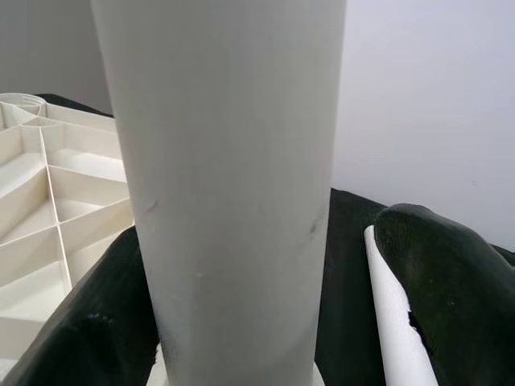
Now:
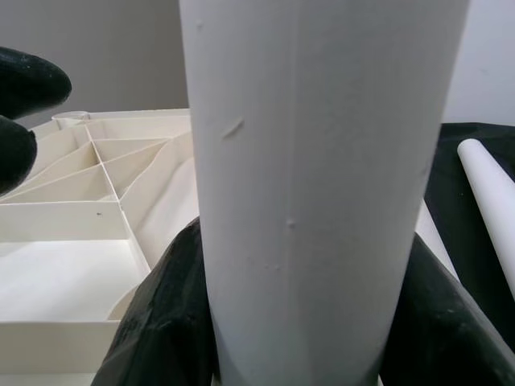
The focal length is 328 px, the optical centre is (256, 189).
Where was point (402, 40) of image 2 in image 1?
out of view
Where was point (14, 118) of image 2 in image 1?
out of view
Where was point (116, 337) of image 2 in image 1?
on the gripper
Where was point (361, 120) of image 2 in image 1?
out of view
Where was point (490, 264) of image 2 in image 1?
out of view
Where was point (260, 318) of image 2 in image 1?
out of view
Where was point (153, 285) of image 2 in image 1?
on the gripper
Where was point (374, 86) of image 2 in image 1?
out of view
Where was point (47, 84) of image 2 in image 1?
out of view
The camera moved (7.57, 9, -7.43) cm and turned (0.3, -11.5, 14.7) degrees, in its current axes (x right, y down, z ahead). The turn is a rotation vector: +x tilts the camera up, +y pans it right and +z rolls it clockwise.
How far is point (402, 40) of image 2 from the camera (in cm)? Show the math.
Match in image 1: out of view, so can't triangulate
Estimated depth ≈ 4.7 cm
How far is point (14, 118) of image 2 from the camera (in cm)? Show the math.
Match in image 1: out of view, so can't triangulate
Estimated depth ≈ 13.5 cm
